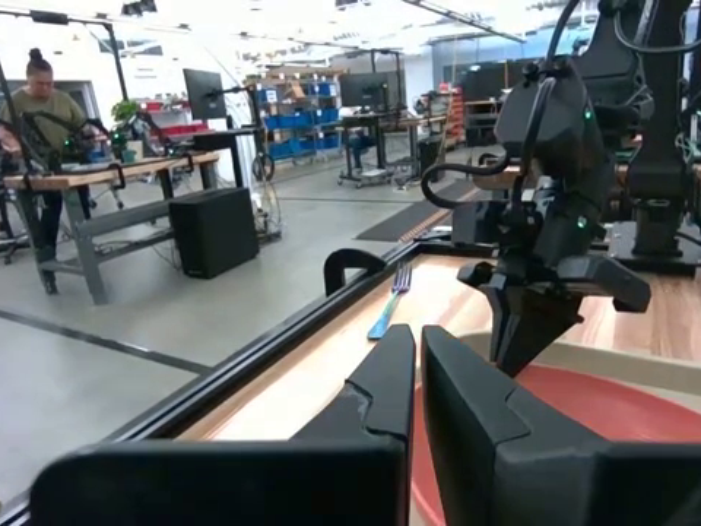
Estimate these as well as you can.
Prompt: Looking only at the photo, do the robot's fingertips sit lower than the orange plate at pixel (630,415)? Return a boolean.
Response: False.

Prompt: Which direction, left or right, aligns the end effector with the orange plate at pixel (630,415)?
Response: Right.

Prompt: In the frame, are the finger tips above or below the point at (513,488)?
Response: Above.

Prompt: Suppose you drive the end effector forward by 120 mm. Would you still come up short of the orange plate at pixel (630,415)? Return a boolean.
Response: True

